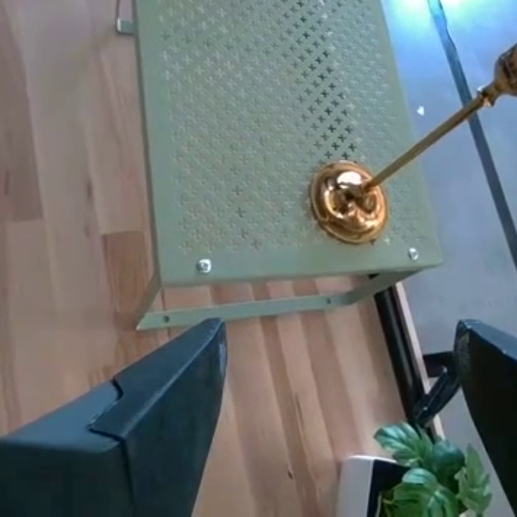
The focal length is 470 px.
Operator: how far ahead of the gripper tips is the potted plant @ (x=427, y=474) along its axis
In centimetres, please. Number only.
Robot: 18.7
Operator: How far sideways must you move the gripper to be aligned with the potted plant @ (x=427, y=474)? In centimetres, please.
Robot: 8.4 to the right
